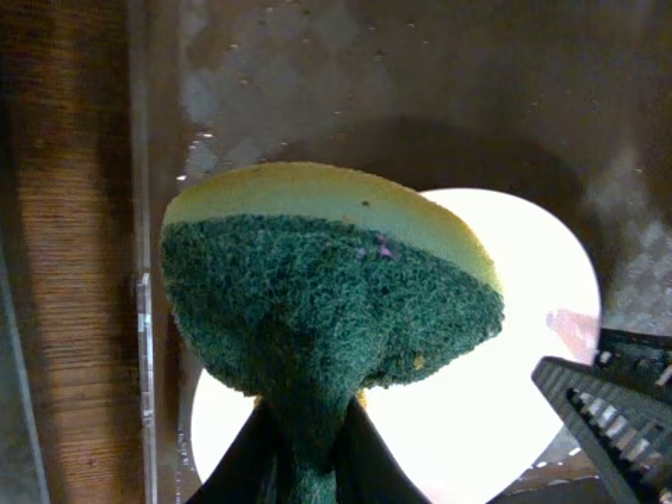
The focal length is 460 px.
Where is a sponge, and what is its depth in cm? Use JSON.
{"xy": [325, 293], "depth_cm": 7.7}
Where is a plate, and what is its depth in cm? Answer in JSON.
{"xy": [535, 322], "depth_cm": 22.5}
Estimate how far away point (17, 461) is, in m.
0.177
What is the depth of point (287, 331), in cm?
7.8
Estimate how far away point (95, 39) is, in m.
0.132
